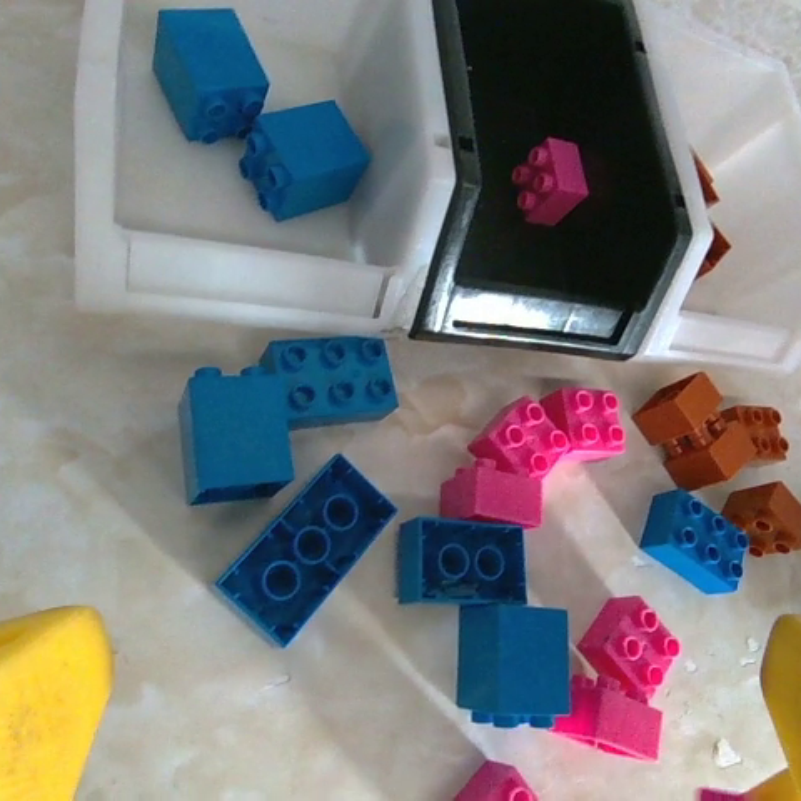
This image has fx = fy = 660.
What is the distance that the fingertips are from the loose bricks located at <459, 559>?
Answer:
16.4cm
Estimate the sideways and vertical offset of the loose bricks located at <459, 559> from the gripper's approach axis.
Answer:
right 0.9cm; down 9.4cm
